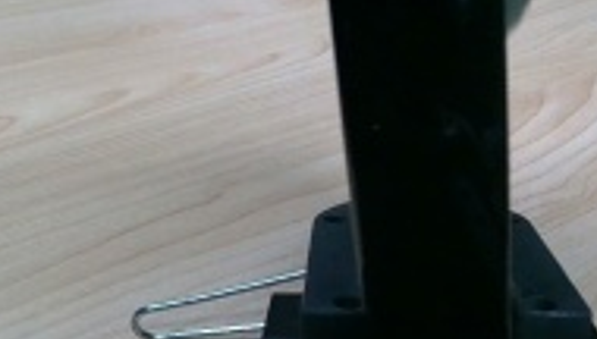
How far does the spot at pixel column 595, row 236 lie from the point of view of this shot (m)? approx. 0.252 metres
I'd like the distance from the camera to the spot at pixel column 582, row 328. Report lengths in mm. approx. 74 millimetres
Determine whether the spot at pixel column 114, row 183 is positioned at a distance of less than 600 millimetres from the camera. yep
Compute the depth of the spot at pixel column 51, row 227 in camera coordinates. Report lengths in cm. approx. 24.4 centimetres
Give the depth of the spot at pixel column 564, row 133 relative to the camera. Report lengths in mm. approx. 315 millimetres
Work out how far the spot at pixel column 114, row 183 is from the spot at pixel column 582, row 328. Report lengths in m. approx. 0.218 metres
